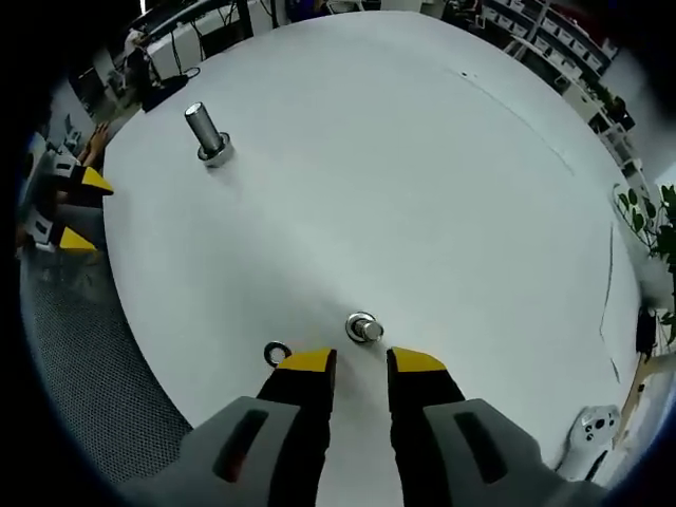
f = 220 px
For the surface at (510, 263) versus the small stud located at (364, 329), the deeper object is the surface at (510, 263).
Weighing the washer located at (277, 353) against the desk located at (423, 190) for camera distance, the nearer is the washer.
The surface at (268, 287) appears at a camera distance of 0.15 m.
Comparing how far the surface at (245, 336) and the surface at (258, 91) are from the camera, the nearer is the surface at (245, 336).
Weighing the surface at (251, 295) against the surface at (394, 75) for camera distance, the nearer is the surface at (251, 295).
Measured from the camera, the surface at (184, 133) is 0.20 m away.
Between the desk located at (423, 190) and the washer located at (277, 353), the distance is 0.17 m.
